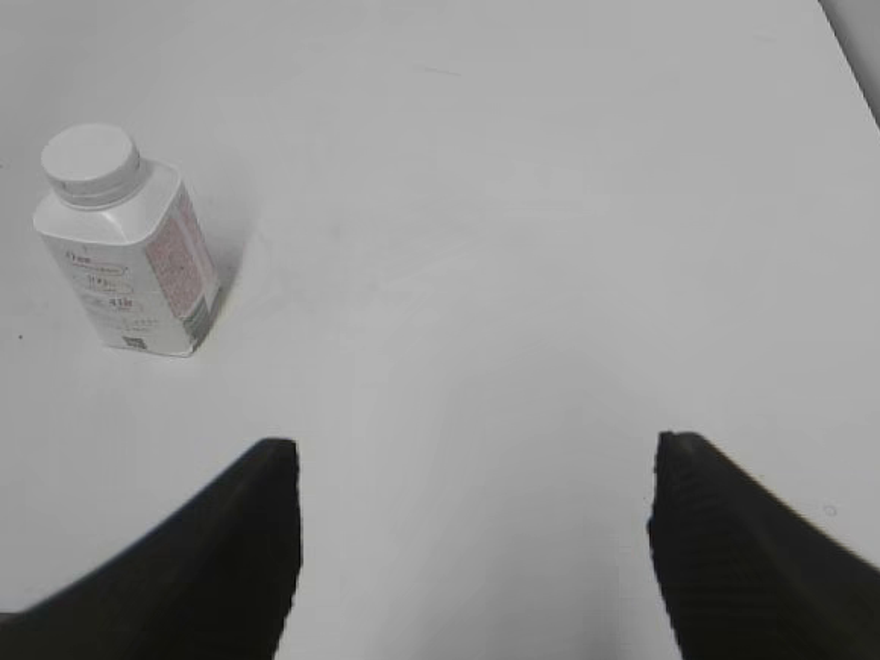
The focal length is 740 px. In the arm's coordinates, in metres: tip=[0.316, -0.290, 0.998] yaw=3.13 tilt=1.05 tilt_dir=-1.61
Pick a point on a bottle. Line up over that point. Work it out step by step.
Bottle: at (141, 273)
Spot straight below the gripper: below the picture
Gap right in the picture ~ -0.153 m
Gap up in the picture ~ 0.190 m
Picture right, in the arm's axes = (cos(yaw), sin(yaw)) = (cos(3.13), sin(3.13)) = (-1.000, 0.012)
Picture up, in the arm's axes = (-sin(yaw), cos(yaw)) = (-0.012, -1.000)
Move = gap right * picture right + gap up * picture up = -0.153 * (-1.000, 0.012) + 0.190 * (-0.012, -1.000) = (0.151, -0.192) m
Goal = tip + move = (0.316, -0.290) + (0.151, -0.192) = (0.467, -0.482) m
Distance to move = sqrt(0.151**2 + (-0.192)**2) = 0.244 m
Lined up to begin with (within 0.02 m)? 0.244 >= 0.02, so no
